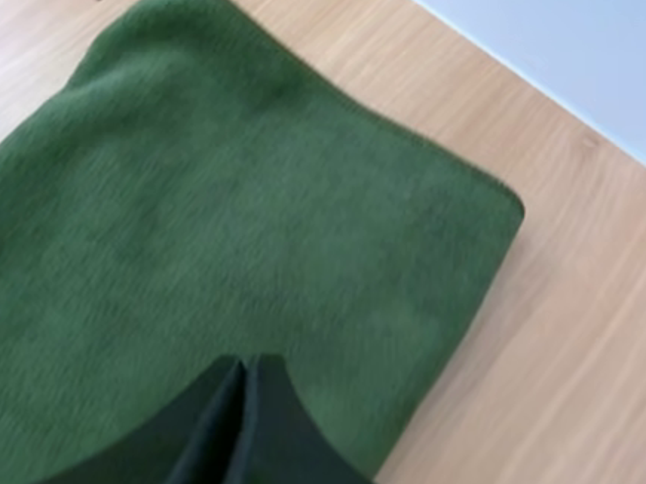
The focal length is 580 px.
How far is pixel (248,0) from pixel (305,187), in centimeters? Best guess: 11.3 cm.
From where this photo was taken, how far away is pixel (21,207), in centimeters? Around 22.8 cm.
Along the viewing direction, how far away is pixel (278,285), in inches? I'd say 8.7 in.
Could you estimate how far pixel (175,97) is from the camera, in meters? 0.256 m from the camera.
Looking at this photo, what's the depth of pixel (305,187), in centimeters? Depth: 24.9 cm.
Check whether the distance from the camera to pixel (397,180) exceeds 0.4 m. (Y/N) N.
